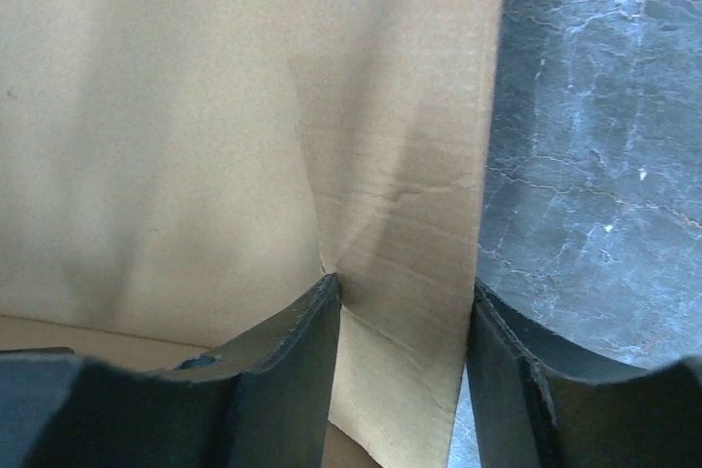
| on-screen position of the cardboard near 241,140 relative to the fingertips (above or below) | above |
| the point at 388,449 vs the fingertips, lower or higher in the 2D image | lower |
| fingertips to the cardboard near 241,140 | 8.8 cm |
